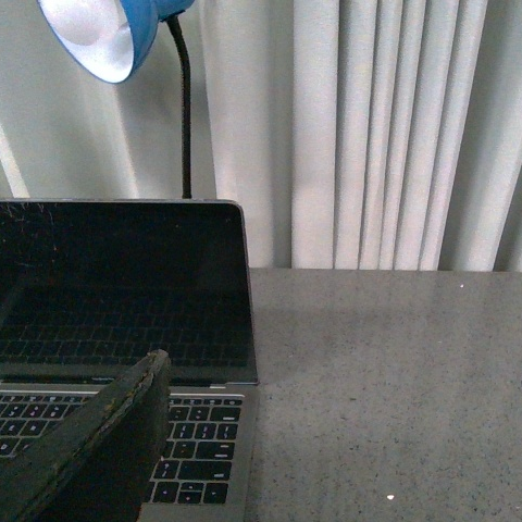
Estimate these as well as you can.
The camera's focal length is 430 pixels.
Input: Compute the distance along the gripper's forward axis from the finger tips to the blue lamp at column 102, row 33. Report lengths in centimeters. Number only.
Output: 33.3
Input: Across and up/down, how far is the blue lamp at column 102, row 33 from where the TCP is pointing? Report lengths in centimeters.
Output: left 17.8 / up 5.9
